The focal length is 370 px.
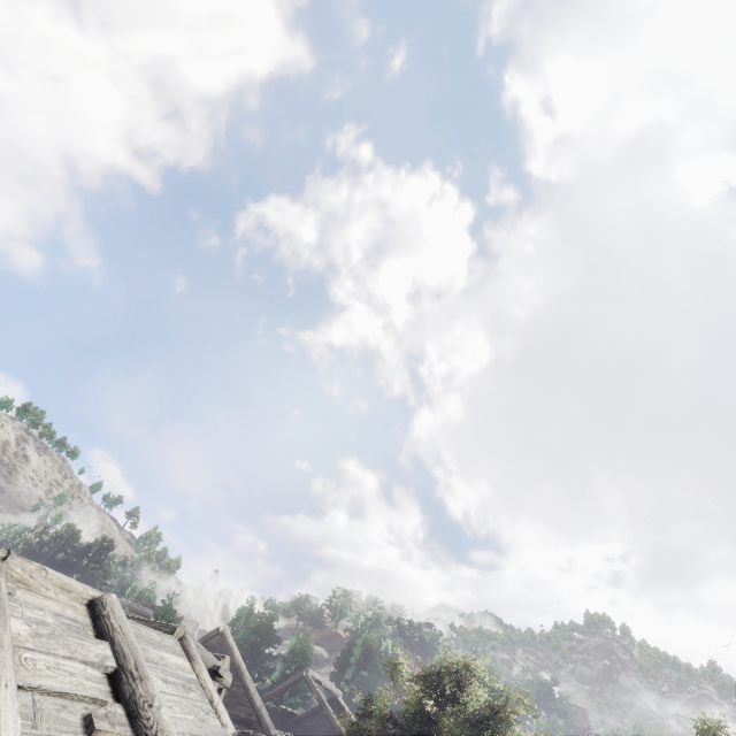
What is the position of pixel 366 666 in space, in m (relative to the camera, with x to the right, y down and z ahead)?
(-0.18, 31.93, 39.38)

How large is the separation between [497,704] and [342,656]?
3669 centimetres

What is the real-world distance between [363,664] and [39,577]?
44.0 m

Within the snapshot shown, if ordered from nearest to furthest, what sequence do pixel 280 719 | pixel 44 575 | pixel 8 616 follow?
pixel 8 616 < pixel 44 575 < pixel 280 719

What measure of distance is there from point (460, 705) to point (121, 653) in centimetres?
1219

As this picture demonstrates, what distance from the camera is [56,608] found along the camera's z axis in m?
6.21

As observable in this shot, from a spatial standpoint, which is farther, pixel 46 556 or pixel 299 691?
pixel 46 556

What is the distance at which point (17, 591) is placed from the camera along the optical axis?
584 centimetres

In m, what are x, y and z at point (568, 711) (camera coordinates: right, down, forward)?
(36.67, 62.73, 67.25)

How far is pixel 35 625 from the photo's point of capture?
17.7 ft

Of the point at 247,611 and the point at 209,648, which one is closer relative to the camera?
the point at 209,648

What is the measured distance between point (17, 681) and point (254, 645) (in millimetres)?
43368

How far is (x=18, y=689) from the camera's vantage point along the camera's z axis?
4.48 meters

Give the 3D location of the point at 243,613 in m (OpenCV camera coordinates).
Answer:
(-19.38, 38.13, 57.16)

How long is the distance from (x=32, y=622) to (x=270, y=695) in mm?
24631

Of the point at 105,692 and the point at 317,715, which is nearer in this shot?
the point at 105,692

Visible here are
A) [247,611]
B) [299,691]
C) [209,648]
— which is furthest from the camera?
[247,611]

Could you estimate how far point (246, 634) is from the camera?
3903 centimetres

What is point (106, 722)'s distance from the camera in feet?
16.1

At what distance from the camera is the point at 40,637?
5.29m

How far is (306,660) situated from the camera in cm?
3197

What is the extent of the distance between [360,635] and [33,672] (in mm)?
45695

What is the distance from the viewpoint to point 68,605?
651 cm
